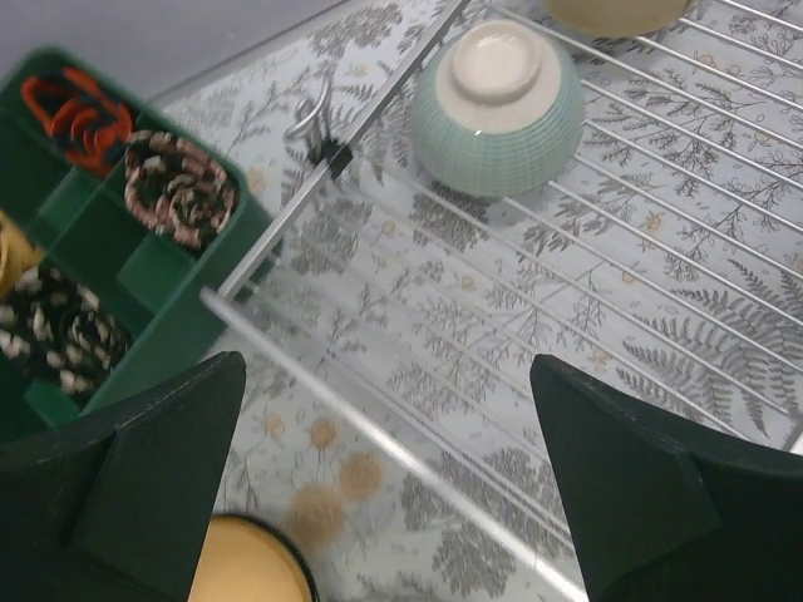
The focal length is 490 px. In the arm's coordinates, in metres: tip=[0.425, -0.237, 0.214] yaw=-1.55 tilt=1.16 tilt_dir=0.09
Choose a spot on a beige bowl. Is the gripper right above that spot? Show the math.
Beige bowl: at (617, 19)
Where the gripper would land: (435, 409)
Gap right in the picture ≈ 0.126 m
Gap up in the picture ≈ 0.236 m
Picture right, in the arm's axes = (cos(yaw), sin(yaw)) = (cos(-1.55), sin(-1.55)) = (0.021, -1.000)
Picture up, in the arm's axes = (-sin(yaw), cos(yaw)) = (1.000, 0.021)
Move = gap right × picture right + gap up × picture up = 0.126 × (0.021, -1.000) + 0.236 × (1.000, 0.021) = (0.239, -0.121) m
Goal = tip + move = (0.425, -0.237) + (0.239, -0.121) = (0.664, -0.358) m
Distance to move = √(0.239² + (-0.121)²) = 0.268 m
Lined up (within 0.02 m)? 0.268 ≥ 0.02, so no
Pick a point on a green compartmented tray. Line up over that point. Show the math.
Green compartmented tray: at (143, 276)
Where the gripper would land: (435, 409)
Gap right in the picture ≈ -0.226 m
Gap up in the picture ≈ 0.103 m
Picture right, in the arm's axes = (cos(yaw), sin(yaw)) = (cos(-1.55), sin(-1.55)) = (0.021, -1.000)
Picture up, in the arm's axes = (-sin(yaw), cos(yaw)) = (1.000, 0.021)
Move = gap right × picture right + gap up × picture up = -0.226 × (0.021, -1.000) + 0.103 × (1.000, 0.021) = (0.098, 0.228) m
Goal = tip + move = (0.425, -0.237) + (0.098, 0.228) = (0.523, -0.009) m
Distance to move = √(0.098² + 0.228²) = 0.248 m
Lined up already (within 0.02 m)? 0.248 ≥ 0.02, so no
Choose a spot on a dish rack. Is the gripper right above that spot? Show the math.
Dish rack: at (650, 269)
Where the gripper would land: (435, 409)
Gap right in the picture ≈ 0.146 m
Gap up in the picture ≈ 0.090 m
Picture right, in the arm's axes = (cos(yaw), sin(yaw)) = (cos(-1.55), sin(-1.55)) = (0.021, -1.000)
Picture up, in the arm's axes = (-sin(yaw), cos(yaw)) = (1.000, 0.021)
Move = gap right × picture right + gap up × picture up = 0.146 × (0.021, -1.000) + 0.090 × (1.000, 0.021) = (0.093, -0.144) m
Goal = tip + move = (0.425, -0.237) + (0.093, -0.144) = (0.518, -0.381) m
Distance to move = √(0.093² + (-0.144)²) = 0.171 m
Lined up (within 0.02 m)? 0.171 ≥ 0.02, so no
